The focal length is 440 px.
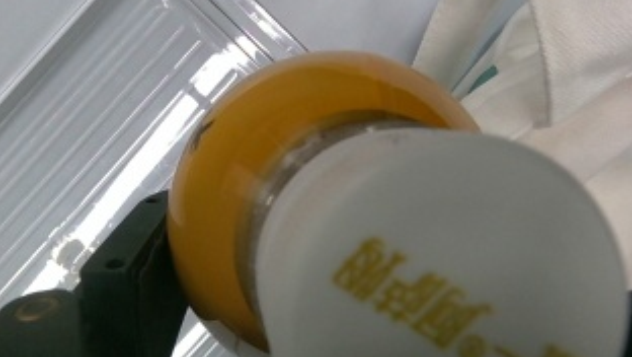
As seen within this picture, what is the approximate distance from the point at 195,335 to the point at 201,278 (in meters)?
0.157

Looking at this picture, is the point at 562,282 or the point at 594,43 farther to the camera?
the point at 594,43

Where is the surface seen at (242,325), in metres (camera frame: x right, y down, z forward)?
(-0.013, 0.026, 0.077)

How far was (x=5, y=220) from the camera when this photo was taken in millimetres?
197

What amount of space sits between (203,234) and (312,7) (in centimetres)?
16.8

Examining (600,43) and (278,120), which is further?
(600,43)

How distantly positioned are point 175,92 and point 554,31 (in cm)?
15.6

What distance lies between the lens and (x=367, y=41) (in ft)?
0.726

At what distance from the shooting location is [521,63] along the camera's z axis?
6.78 inches

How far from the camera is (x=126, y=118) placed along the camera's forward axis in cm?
20.3

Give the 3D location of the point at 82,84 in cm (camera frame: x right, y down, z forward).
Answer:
(-11.0, -4.4, 19.9)

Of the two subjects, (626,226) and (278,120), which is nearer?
(278,120)

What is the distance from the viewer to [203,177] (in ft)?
0.252

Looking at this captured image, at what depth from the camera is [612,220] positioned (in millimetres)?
245

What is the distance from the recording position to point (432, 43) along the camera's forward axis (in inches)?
7.82

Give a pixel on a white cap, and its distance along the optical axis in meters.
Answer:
(430, 280), 0.050 meters

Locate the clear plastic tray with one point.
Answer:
(5, 149)

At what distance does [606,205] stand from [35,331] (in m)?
0.267

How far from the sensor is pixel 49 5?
7.64 inches
